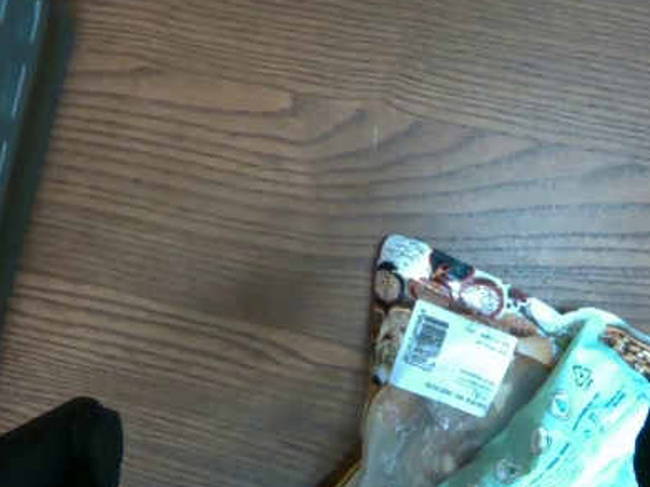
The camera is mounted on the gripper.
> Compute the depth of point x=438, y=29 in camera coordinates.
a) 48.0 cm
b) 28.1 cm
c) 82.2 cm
b
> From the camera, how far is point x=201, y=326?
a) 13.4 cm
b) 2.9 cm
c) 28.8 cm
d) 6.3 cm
c
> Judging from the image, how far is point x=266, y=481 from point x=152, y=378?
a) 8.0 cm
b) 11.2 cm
a
